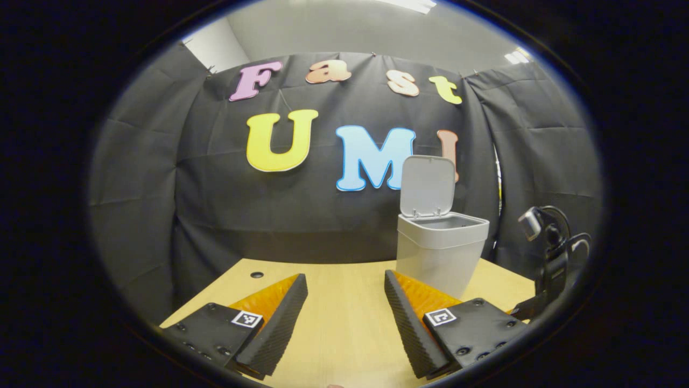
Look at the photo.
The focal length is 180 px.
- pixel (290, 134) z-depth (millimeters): 706
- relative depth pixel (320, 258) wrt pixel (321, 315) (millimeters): 384
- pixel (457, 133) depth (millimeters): 742
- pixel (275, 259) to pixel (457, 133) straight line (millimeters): 1214
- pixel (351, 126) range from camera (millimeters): 715
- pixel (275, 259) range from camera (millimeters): 743
